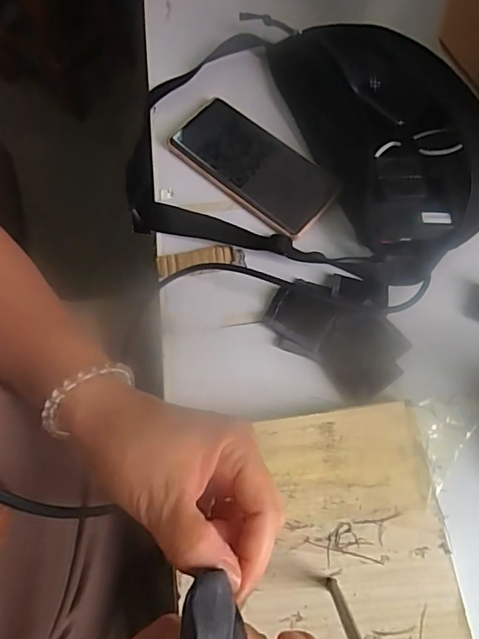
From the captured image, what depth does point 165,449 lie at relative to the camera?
251 millimetres

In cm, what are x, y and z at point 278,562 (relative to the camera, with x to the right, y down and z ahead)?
(2.8, 15.9, 34.5)

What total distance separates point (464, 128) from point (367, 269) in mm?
157

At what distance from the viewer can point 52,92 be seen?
158.6cm

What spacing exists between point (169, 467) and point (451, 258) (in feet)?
1.016

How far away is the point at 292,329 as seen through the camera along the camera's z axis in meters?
0.408

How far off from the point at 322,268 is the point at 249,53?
267 millimetres

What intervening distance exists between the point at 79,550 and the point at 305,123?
427 millimetres

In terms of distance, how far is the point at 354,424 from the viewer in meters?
0.372

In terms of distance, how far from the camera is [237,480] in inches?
9.81

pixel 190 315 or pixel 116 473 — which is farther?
pixel 190 315

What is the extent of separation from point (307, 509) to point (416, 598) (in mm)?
90

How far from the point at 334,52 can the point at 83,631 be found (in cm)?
52.6

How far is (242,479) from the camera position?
249mm

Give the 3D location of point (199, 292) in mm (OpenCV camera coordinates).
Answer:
(-33, -28, 427)

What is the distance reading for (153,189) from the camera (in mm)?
459

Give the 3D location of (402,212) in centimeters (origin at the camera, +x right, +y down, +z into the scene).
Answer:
(14.3, -9.7, 40.9)

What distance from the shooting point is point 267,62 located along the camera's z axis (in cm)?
50.8

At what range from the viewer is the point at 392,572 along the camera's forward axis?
34.3 cm
